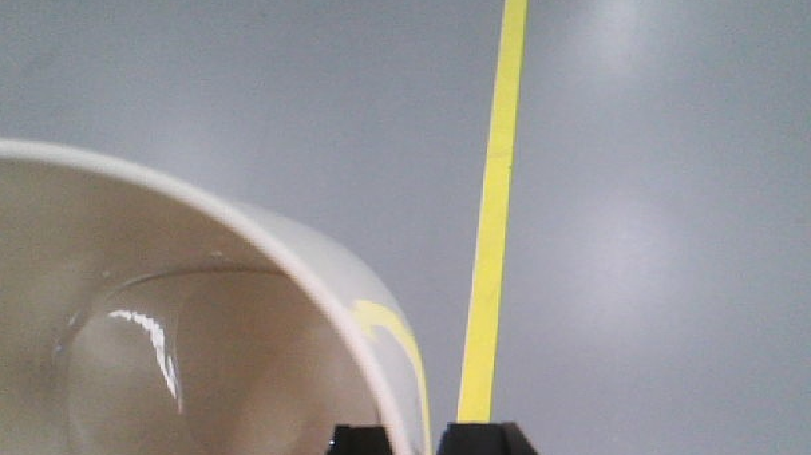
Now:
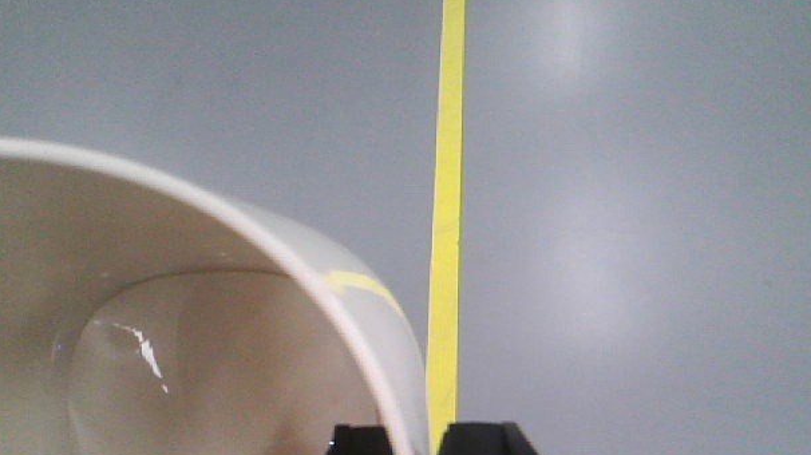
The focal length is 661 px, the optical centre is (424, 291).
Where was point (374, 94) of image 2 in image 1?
[429, 91]
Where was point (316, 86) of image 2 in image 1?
[373, 80]
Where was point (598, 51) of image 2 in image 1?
[658, 61]
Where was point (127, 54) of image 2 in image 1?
[193, 38]
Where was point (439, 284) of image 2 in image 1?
[482, 283]
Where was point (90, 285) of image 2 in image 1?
moved
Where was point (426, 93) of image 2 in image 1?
[481, 93]
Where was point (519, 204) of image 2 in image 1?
[567, 209]
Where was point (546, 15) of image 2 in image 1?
[607, 22]
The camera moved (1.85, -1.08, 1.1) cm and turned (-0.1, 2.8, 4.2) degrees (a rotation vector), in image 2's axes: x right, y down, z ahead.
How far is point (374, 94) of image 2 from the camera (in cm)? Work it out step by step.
Same point in image 1: (429, 91)
Lens distortion: small
Corrected for the turn = (429, 91) rotated by (0.1, -2.8, -4.2) degrees = (382, 91)
Disparity in x = 382 - 374 = 8 px, too small to triangulate
Depth ~ 153.6 cm
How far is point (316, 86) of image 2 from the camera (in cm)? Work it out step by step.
Same point in image 1: (373, 80)
Lens distortion: small
Corrected for the turn = (373, 80) rotated by (0.1, -2.8, -4.2) degrees = (325, 83)
Disparity in x = 325 - 316 = 9 px, too small to triangulate
Depth ~ 155.5 cm
